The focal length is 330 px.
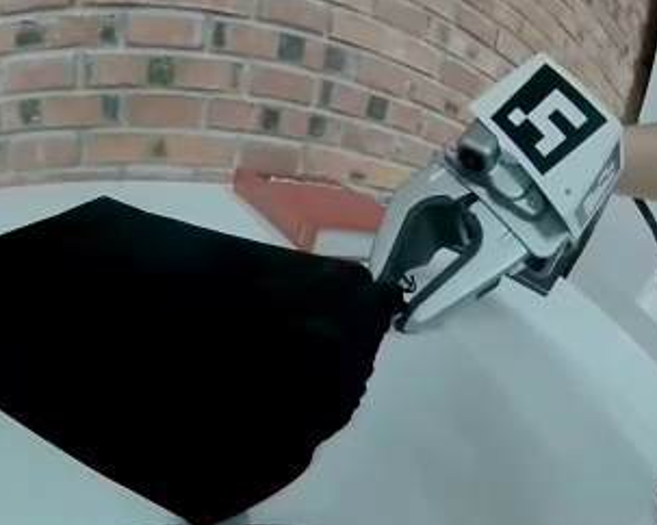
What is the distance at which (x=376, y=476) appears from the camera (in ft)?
0.440

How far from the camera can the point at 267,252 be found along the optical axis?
0.293m

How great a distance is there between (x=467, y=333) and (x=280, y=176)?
0.325 meters

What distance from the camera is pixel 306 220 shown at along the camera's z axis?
1.112 ft

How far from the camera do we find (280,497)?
10.7 cm

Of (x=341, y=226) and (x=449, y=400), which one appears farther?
(x=341, y=226)

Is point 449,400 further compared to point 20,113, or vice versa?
point 20,113

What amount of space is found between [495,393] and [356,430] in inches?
5.22

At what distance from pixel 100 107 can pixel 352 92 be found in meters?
0.406

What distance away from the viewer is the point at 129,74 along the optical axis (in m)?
0.420

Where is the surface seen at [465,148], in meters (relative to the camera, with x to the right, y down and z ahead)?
(0.098, -0.082, 0.250)

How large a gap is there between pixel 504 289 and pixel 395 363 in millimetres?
310

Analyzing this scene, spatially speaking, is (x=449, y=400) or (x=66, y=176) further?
(x=66, y=176)

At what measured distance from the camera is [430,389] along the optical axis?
8.18 inches

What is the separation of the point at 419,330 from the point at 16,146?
580 mm

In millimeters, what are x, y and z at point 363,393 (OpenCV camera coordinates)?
(23, 72, 181)

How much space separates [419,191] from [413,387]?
0.146 metres

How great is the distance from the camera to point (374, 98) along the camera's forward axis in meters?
0.626

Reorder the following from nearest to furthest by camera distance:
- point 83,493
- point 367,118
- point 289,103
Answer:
point 83,493 → point 289,103 → point 367,118

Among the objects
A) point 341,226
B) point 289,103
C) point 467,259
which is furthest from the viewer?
point 289,103

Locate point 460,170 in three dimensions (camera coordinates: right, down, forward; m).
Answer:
(0.097, -0.069, 0.258)

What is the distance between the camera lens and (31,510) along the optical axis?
0.193 ft

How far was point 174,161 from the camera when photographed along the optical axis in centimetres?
50.4
